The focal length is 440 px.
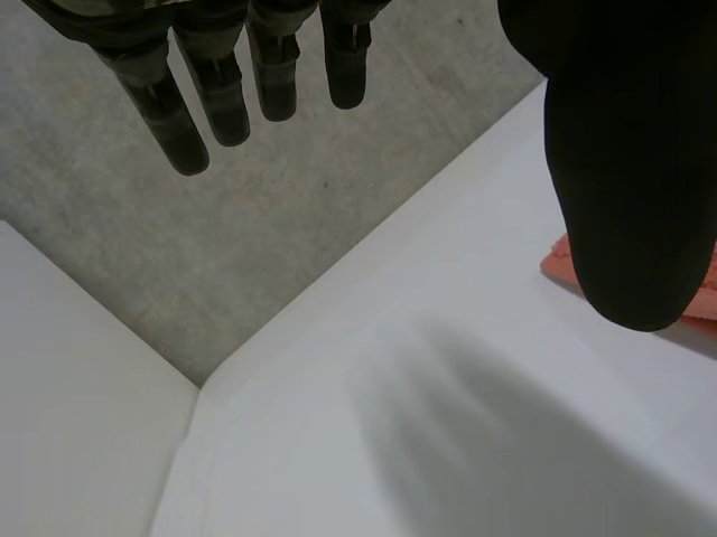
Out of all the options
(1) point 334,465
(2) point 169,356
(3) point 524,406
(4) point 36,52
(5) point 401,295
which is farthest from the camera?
(2) point 169,356

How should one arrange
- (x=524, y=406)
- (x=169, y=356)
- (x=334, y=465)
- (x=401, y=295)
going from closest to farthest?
(x=524, y=406) < (x=334, y=465) < (x=401, y=295) < (x=169, y=356)

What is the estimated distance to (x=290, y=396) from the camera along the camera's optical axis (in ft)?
1.38

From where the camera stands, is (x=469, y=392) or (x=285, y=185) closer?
(x=469, y=392)

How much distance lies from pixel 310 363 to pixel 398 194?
0.34m

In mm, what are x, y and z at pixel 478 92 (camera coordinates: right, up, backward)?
(185, 279, -678)

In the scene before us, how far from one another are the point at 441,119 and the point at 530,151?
0.23 meters

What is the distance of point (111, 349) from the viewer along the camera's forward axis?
0.57m

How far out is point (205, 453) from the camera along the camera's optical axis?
1.495 ft

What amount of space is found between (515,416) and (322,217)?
0.50 meters

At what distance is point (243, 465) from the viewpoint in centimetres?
38.0

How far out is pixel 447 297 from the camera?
35.8 centimetres

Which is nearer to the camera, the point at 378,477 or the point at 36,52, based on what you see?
the point at 378,477

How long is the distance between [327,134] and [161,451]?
1.543 ft

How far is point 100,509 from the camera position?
0.38m

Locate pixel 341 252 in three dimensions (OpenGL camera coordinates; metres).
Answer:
(-0.029, 0.031, -0.692)

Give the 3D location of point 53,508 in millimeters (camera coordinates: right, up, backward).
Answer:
(-248, -192, -353)

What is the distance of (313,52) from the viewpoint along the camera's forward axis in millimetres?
617

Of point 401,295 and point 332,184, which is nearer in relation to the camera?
point 401,295

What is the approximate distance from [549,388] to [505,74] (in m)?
0.60

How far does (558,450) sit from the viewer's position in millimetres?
192

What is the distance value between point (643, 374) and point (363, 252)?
45.9 cm

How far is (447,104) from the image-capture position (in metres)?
0.67
